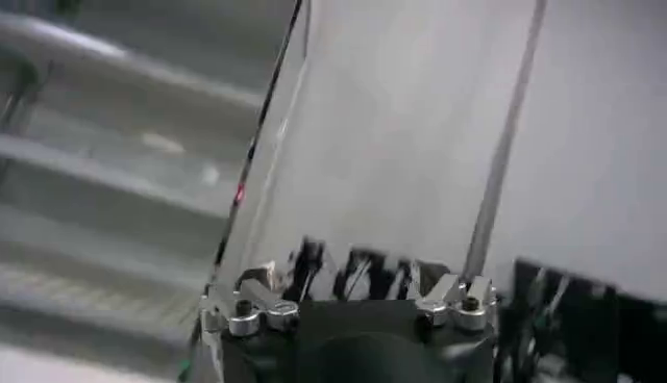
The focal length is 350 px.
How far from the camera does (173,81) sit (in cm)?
132.3

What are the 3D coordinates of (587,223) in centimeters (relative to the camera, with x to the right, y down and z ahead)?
(126.1, 12.7, 172.7)

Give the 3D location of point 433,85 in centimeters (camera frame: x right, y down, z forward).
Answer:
(45.0, -53.1, 162.7)

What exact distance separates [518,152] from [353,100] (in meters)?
0.849

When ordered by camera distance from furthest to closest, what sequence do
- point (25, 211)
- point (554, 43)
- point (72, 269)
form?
point (554, 43), point (25, 211), point (72, 269)

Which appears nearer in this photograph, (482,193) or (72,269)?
(72,269)

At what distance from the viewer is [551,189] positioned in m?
1.707

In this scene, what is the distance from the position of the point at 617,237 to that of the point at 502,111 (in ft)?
2.896

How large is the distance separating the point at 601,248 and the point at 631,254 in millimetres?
161

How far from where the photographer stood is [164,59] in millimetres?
1369

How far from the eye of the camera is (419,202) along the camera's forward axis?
1649 mm

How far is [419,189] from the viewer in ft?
5.399

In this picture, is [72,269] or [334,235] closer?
[72,269]

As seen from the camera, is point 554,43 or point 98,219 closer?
point 98,219

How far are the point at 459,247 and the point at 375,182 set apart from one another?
0.527m

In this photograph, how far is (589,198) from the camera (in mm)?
1721

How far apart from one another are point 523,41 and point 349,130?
0.963 m

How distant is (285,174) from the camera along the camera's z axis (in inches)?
60.42

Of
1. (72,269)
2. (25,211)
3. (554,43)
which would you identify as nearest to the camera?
(72,269)

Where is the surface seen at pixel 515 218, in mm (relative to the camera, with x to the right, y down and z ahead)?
(881, 99, 1703)

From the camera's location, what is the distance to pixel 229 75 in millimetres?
1412

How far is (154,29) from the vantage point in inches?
54.03

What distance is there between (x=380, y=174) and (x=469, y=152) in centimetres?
45.2
